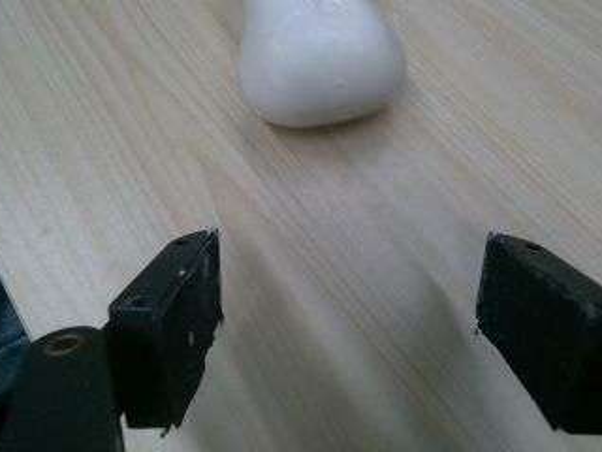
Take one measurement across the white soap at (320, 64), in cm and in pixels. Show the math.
Real size ≈ 5.0 cm
Opposite edges: (239, 64), (405, 64)
Apparent size = 405 - 239 = 166 px
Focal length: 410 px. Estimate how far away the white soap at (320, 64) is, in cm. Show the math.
Distance from the camera = focal length · real size / apparent size = 410 · 5.0 / 166 = 12.3 cm
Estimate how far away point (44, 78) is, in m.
0.15
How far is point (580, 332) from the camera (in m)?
0.07
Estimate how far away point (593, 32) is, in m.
0.16
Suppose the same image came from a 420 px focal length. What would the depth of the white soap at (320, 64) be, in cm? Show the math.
Distance from the camera = focal length · real size / apparent size = 420 · 5.0 / 166 = 12.7 cm
